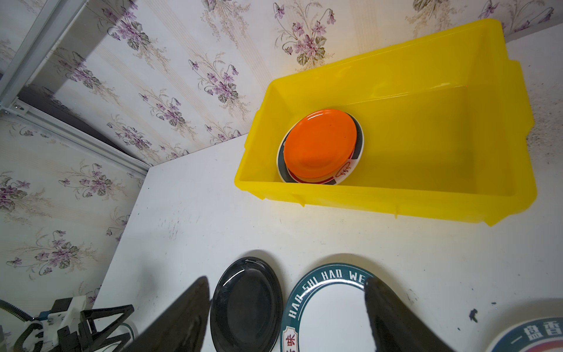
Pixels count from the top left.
### Relative to the orange plate near (321, 138), which way is the plastic bin near (435, 96) in the photo: right or left?
Options: left | right
right

### If the robot picked up the plastic bin near (435, 96), would it need to carry it left or right to reach the lettered-rim plate near (337, 273)?
Options: left | right
left

### Relative to where the plastic bin near (435, 96) is in the frame, is the lettered-rim plate near (337, 273) up or down?
Options: up | down
down

### To place the orange plate near (321, 138) at the lettered-rim plate near (337, 273), would a person move it down or up in the picture?
Options: down | up
down

